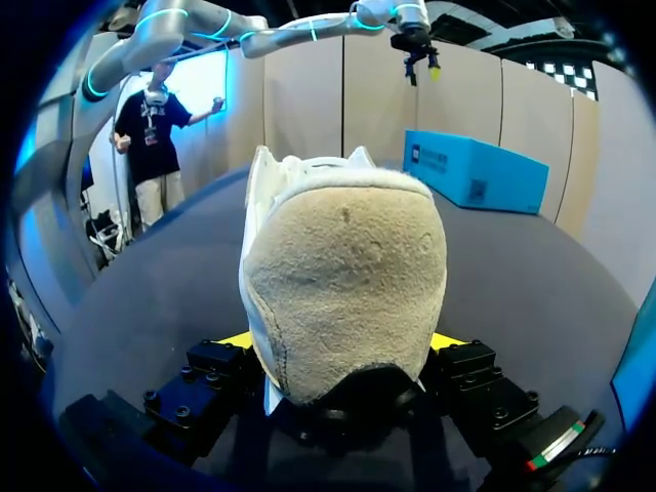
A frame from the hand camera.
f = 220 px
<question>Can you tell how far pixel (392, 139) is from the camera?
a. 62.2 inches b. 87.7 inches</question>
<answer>a</answer>
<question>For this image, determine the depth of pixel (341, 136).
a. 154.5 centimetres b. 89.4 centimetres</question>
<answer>a</answer>
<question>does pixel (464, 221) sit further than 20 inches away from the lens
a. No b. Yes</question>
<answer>a</answer>
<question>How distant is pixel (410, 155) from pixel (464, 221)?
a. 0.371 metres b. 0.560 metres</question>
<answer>a</answer>
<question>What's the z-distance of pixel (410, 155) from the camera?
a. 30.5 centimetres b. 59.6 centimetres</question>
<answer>b</answer>
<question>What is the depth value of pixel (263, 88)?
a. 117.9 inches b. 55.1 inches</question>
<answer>b</answer>
